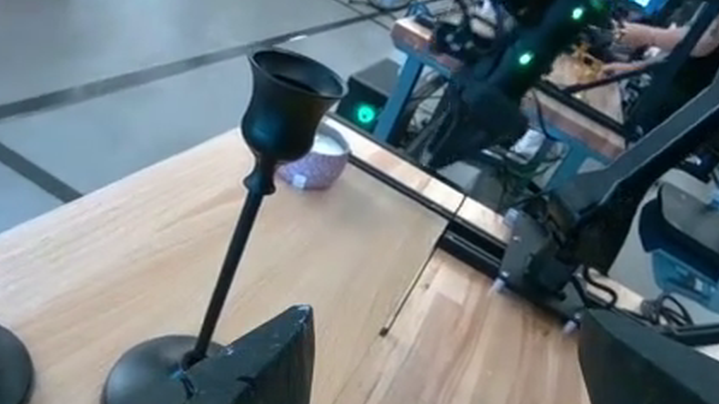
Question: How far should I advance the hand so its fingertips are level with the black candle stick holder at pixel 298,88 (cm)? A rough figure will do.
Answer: 7cm

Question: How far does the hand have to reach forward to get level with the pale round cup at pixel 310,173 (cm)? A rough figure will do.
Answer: 33cm

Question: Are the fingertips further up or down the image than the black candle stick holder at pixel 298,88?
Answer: down

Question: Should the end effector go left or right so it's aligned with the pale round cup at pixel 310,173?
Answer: left

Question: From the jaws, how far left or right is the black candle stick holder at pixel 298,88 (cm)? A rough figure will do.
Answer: left: 4cm

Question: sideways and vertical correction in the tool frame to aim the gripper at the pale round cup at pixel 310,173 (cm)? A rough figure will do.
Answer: left: 8cm; down: 4cm

